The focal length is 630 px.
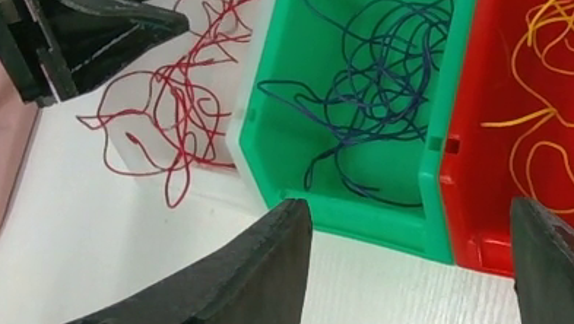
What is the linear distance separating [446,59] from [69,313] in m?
0.375

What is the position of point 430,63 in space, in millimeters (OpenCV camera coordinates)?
(86, -59, 368)

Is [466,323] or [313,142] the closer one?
[466,323]

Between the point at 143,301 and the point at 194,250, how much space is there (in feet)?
1.251

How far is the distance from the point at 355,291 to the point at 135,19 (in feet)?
0.668

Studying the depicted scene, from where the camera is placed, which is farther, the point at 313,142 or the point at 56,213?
the point at 56,213

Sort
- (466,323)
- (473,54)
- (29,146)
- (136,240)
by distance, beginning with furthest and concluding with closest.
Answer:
(29,146), (136,240), (466,323), (473,54)

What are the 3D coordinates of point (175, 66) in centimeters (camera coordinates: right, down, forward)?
(-8.1, -7.3, 50.5)

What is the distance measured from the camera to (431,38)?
14.77 inches

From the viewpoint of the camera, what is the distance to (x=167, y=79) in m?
0.509

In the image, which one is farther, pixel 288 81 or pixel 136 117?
pixel 136 117

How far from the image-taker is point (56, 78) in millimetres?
361

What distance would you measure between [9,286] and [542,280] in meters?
0.549

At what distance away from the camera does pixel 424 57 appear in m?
0.370

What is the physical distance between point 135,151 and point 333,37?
20.7cm

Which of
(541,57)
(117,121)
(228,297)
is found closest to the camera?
(228,297)

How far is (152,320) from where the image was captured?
8.3 centimetres

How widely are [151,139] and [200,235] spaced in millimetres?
93

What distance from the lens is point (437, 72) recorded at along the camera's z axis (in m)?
0.372

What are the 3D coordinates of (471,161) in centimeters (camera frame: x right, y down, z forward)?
(8.7, 0.0, 28.8)

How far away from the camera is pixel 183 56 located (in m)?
0.505

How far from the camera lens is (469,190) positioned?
0.293 m

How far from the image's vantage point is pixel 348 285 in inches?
15.53
